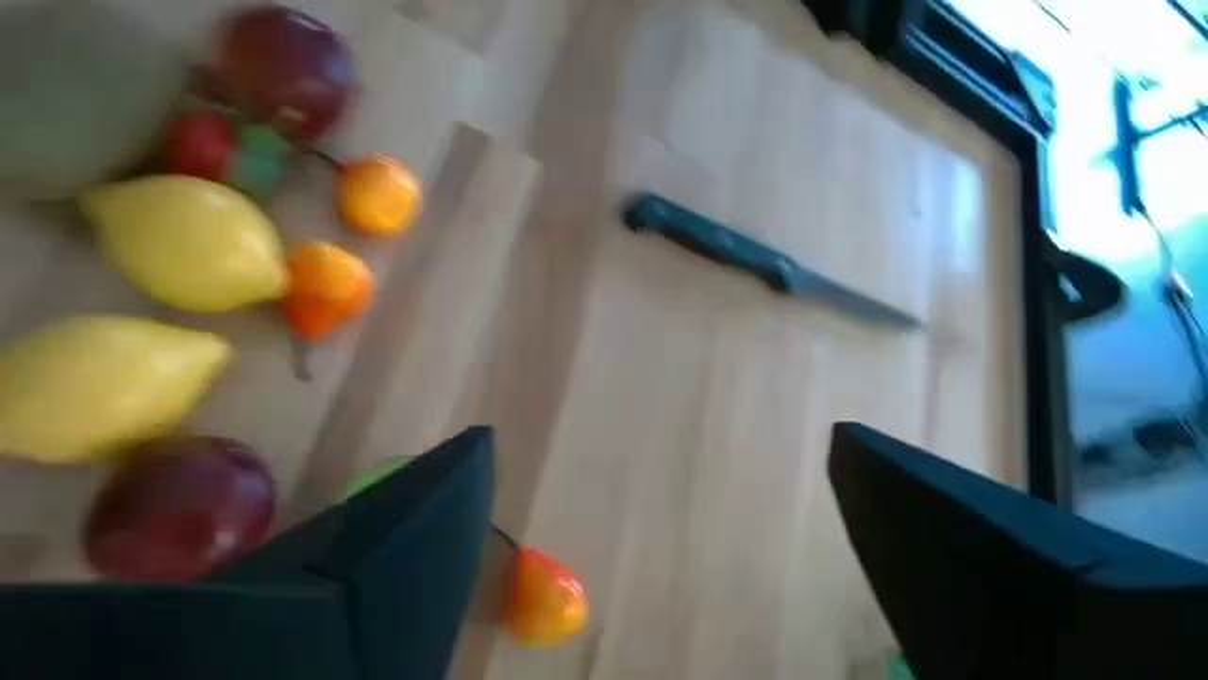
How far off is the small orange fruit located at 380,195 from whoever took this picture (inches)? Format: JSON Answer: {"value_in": 9.2}
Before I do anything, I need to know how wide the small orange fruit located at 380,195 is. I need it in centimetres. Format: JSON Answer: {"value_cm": 3.1}
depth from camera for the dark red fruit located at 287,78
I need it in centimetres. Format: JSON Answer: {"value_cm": 21.2}
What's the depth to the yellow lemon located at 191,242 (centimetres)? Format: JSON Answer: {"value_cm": 18.8}
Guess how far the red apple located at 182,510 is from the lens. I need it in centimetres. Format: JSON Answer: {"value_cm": 16.7}
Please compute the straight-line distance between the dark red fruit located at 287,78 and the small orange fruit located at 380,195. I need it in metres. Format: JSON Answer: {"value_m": 0.049}
